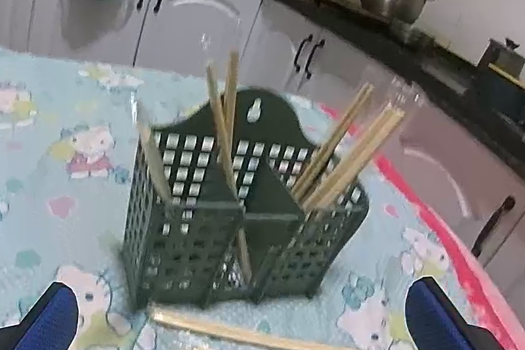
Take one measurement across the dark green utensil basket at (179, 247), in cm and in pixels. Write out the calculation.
Real span ≈ 14.8 cm
Edges: (234, 125), (252, 300)
Span in pixels = sqrt((252 - 234)^2 + (300 - 125)^2) = 176 px
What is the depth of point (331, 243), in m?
0.33
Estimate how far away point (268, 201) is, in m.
0.33
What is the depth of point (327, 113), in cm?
80.6
